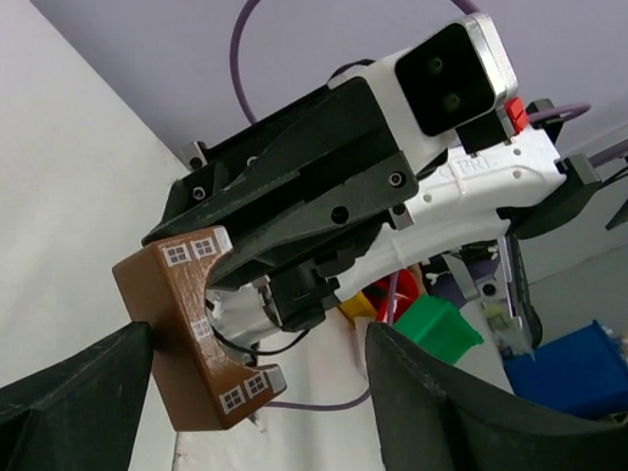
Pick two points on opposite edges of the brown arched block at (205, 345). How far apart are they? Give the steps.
Actual size ≈ 6.4 cm
Opposite edges: (165, 240), (236, 423)
Size in pixels = √((236 - 165)² + (423 - 240)²) = 196 px
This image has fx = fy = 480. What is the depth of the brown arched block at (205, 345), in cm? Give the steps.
Distance = focal length × actual size / size in pixels = 480 × 6.4 / 196 = 15.7 cm
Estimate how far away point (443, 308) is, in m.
0.867
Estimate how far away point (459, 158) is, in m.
0.410
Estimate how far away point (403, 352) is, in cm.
11.5
